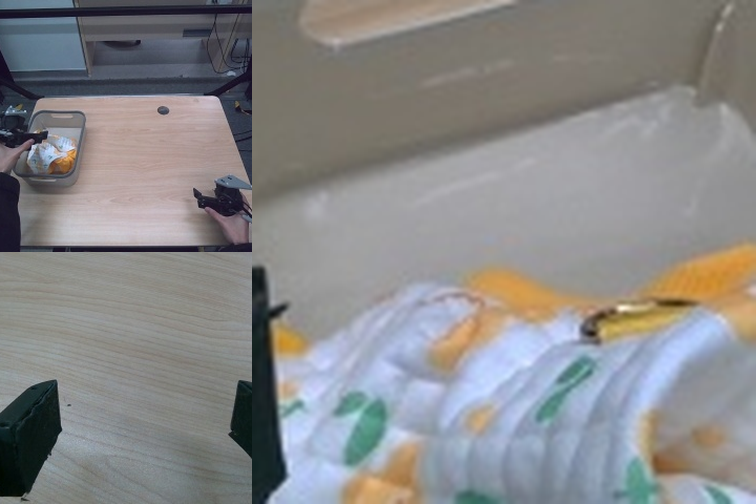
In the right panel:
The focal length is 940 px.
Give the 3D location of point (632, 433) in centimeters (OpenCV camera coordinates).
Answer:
(1.8, 2.5, 12.9)

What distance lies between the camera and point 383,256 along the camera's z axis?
0.283 m

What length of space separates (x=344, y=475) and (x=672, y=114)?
0.563 feet

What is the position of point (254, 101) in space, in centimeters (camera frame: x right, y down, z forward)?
(-6.9, -4.2, 25.8)

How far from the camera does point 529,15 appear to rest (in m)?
0.268

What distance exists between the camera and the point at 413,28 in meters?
0.259

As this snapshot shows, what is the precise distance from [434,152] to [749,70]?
10.1cm

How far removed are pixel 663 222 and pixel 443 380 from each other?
12.1cm

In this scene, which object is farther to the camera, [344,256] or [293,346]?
[344,256]

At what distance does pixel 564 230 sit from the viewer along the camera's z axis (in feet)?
0.939

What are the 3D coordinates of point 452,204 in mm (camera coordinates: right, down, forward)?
(-16, -15, 291)

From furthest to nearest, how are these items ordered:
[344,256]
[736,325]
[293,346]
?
1. [344,256]
2. [293,346]
3. [736,325]

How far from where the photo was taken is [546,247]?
0.284 m

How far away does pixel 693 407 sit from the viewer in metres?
0.162

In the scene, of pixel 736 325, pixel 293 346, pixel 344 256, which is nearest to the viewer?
pixel 736 325

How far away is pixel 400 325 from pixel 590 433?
0.250ft

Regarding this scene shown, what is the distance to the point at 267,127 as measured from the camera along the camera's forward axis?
0.267 m

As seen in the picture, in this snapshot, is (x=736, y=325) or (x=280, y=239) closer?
(x=736, y=325)

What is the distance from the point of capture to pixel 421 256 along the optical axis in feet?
0.927

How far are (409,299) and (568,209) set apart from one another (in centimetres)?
8.6

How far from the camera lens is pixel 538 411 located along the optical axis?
0.154 m
